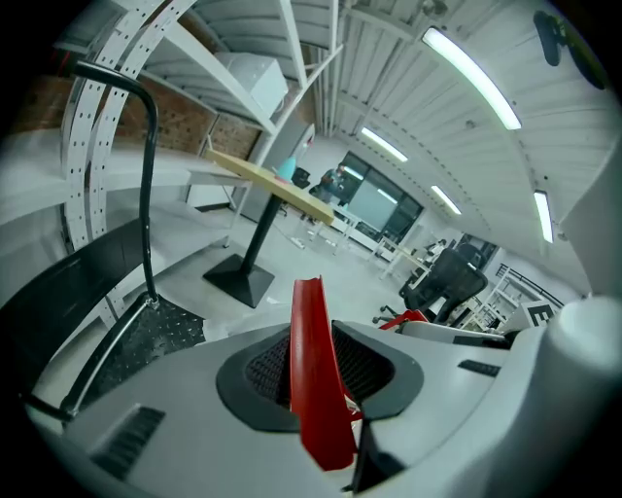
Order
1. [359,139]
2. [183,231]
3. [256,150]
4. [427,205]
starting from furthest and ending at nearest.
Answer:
[427,205] → [359,139] → [256,150] → [183,231]

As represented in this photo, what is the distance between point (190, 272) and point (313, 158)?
15.558ft

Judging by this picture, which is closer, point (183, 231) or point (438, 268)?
point (183, 231)

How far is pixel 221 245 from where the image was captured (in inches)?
46.61

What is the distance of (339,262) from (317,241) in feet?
2.043

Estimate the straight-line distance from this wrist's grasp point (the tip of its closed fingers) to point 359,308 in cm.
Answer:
161.8

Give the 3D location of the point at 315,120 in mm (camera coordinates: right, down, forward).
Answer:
(-43, -3412, 3140)

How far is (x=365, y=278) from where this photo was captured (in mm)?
2517

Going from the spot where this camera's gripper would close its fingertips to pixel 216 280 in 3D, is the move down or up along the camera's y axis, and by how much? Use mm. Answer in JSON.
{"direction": "down", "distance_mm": 154}

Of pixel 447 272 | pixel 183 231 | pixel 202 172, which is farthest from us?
pixel 447 272

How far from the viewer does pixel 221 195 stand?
1620 millimetres

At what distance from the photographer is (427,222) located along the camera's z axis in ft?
15.650

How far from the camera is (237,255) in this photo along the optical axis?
45.98 inches

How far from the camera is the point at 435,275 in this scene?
3.558 ft

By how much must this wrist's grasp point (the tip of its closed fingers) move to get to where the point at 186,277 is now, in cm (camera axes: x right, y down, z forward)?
(-82.4, 12.7, 61.7)

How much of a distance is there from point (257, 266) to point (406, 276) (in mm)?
5187

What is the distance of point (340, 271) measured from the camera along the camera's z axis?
216.7 centimetres

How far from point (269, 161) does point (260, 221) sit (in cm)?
131.5

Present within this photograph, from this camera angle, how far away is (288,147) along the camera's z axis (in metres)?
1.632

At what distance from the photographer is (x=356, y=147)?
4125 mm

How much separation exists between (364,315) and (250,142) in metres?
2.552

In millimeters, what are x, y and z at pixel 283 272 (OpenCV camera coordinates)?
(-325, 232, 1386)

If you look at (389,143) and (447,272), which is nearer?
(447,272)

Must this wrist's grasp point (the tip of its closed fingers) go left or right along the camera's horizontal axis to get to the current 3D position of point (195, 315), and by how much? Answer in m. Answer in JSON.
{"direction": "left", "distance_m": 0.512}

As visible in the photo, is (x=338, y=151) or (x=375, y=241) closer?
(x=338, y=151)

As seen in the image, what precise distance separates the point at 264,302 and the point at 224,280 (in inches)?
12.18

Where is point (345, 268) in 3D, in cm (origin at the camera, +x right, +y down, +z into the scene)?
(47.4, 33.3, 238.9)
